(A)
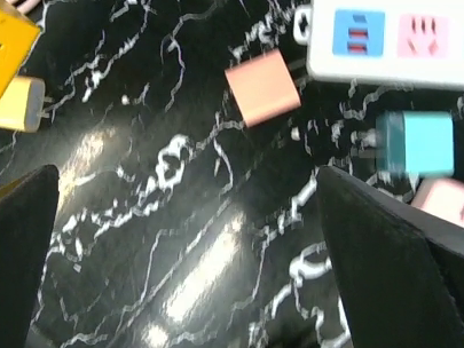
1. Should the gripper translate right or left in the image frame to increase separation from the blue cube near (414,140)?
left
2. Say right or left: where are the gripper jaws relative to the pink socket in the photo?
left
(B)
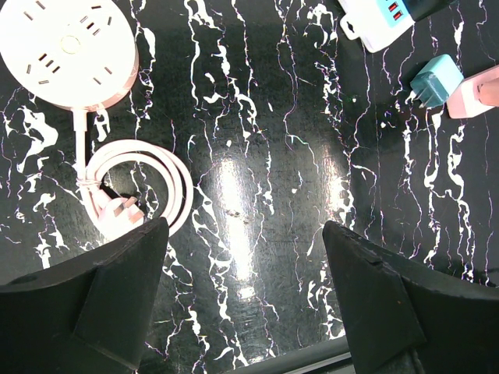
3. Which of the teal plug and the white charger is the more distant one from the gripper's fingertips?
teal plug
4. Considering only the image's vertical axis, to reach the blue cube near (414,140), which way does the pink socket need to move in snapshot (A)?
down
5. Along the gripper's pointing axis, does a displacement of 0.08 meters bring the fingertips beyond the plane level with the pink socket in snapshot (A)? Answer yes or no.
No.
